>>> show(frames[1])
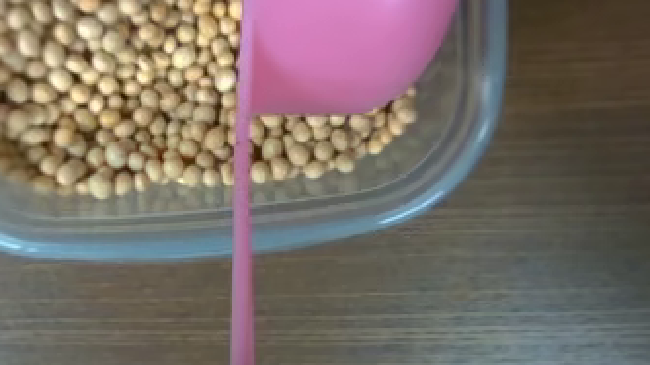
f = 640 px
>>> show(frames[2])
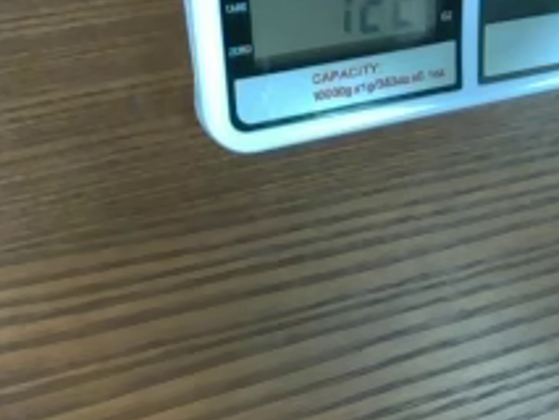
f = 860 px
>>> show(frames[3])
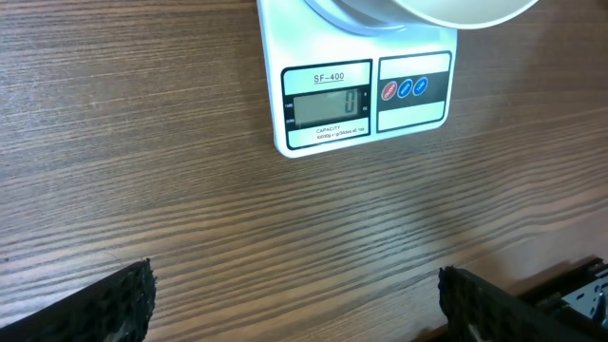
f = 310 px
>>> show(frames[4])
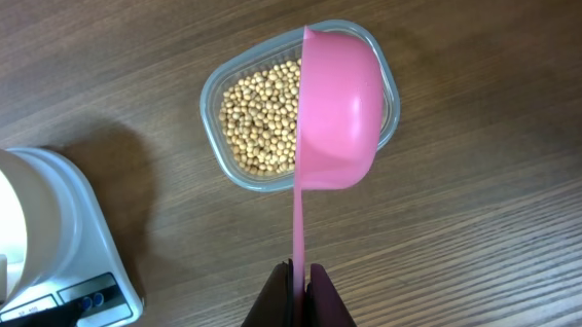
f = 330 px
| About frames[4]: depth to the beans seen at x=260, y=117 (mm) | 289 |
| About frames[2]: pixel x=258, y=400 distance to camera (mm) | 257 |
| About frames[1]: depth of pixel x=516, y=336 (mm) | 273 |
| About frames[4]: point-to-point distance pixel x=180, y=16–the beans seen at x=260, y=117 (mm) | 164 |
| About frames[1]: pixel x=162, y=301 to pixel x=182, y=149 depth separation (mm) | 50 |
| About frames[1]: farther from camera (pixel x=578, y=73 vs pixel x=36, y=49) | pixel x=578, y=73 |
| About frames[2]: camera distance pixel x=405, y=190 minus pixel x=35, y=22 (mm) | 50 |
